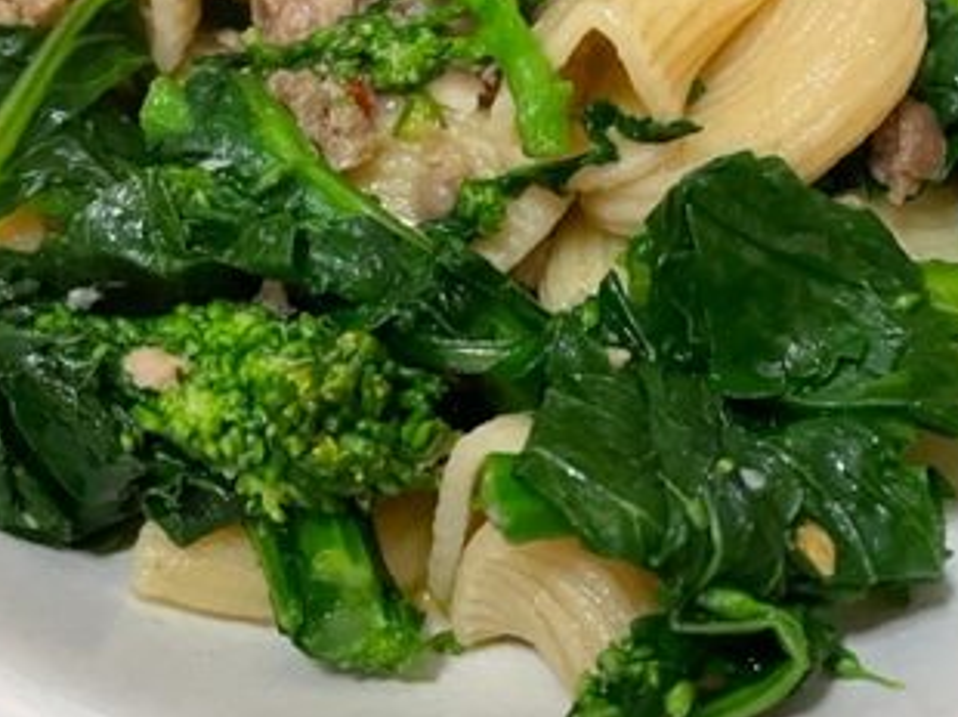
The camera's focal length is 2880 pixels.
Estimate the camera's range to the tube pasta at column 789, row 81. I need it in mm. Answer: 378 mm
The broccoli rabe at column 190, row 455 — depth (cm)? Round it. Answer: 35 cm
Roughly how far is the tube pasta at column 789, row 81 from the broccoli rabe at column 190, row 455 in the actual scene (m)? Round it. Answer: 0.09 m
